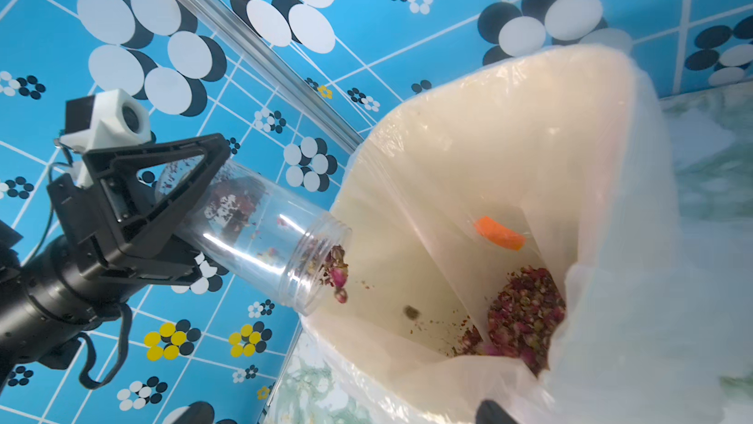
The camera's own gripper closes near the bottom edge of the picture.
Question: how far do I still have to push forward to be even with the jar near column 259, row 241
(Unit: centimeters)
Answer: 11.0

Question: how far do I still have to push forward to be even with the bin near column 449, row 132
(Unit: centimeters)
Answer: 21.7

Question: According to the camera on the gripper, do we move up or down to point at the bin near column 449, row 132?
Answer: up

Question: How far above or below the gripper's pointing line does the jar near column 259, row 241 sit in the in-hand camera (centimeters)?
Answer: up: 0.4

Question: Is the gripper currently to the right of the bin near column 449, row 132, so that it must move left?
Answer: nope

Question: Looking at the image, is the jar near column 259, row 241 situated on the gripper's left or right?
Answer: left

